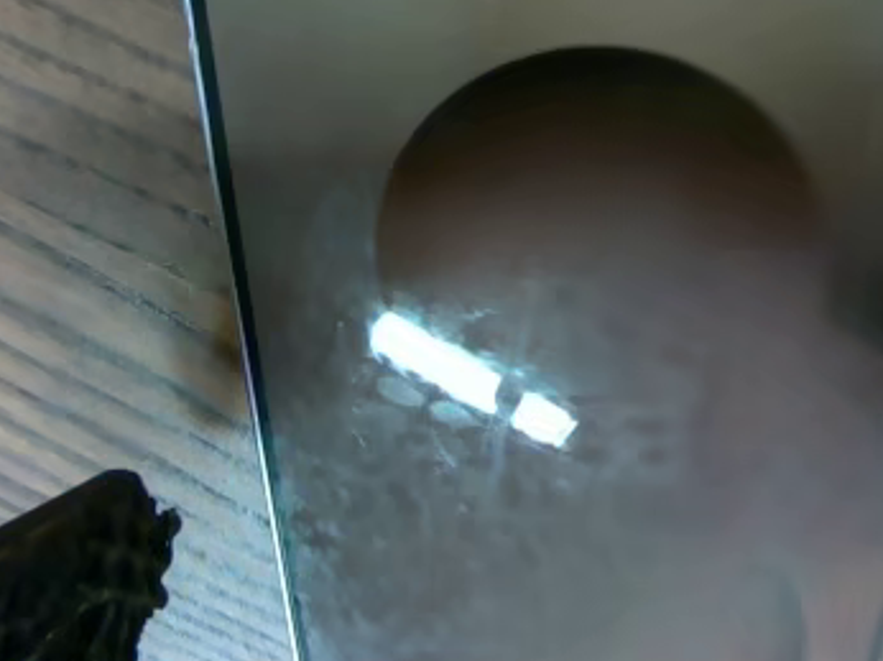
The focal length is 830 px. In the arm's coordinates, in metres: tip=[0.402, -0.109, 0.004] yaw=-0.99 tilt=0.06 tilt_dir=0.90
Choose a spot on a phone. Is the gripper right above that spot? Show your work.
Phone: pixel (634, 6)
Where the gripper would land: (553, 443)
Offset right in the picture ≈ 0.008 m
Offset up in the picture ≈ 0.056 m
Picture right, in the arm's axes = (cos(yaw), sin(yaw)) = (cos(-0.99), sin(-0.99)) = (0.549, -0.836)
Picture up, in the arm's axes = (-sin(yaw), cos(yaw)) = (0.836, 0.549)
Move = offset right × picture right + offset up × picture up = 0.008 × (0.549, -0.836) + 0.056 × (0.836, 0.549) = (0.051, 0.024) m
New position = tip + move = (0.402, -0.109) + (0.051, 0.024) = (0.453, -0.085) m
Distance to move = √(0.051² + 0.024²) = 0.056 m
Lined up (within 0.02 m)? 0.056 ≥ 0.02, so no
